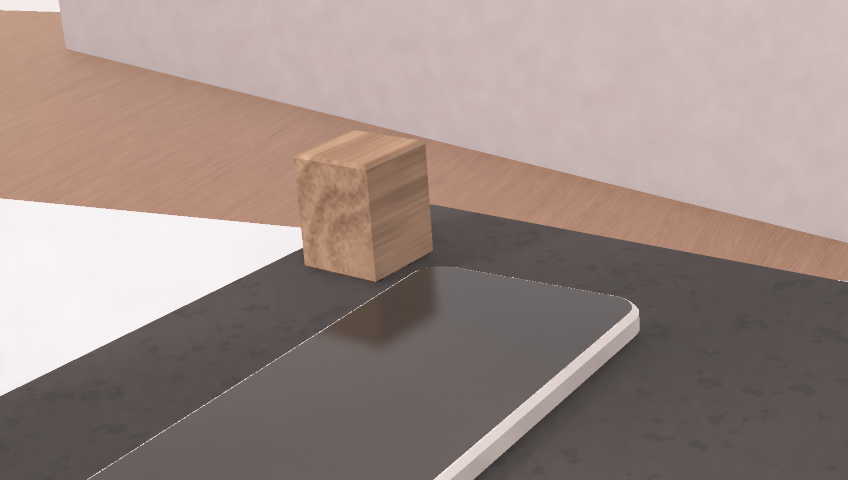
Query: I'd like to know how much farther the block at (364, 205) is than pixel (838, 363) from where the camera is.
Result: 6.4 cm
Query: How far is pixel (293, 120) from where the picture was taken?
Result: 411.3 cm
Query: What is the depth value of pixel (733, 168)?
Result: 312.7 cm
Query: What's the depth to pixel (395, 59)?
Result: 386.1 cm
